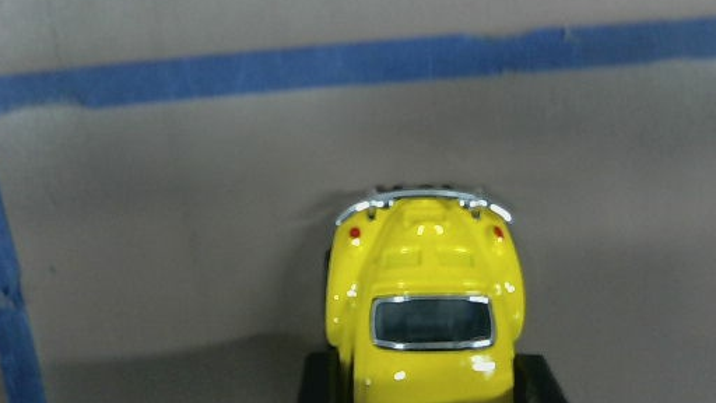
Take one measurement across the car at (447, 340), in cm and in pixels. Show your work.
Actual span ≈ 4.2 cm
Edges: (327, 340), (515, 340)
Span in pixels = 515 - 327 = 188 px
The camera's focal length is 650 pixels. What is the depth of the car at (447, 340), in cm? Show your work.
Depth = focal length × actual span / span in pixels = 650 × 4.2 / 188 = 14.5 cm
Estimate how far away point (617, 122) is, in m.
0.162
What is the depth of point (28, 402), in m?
0.172
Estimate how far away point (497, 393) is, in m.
0.133
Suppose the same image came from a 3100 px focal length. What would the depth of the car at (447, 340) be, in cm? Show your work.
Depth = focal length × actual span / span in pixels = 3100 × 4.2 / 188 = 69.3 cm
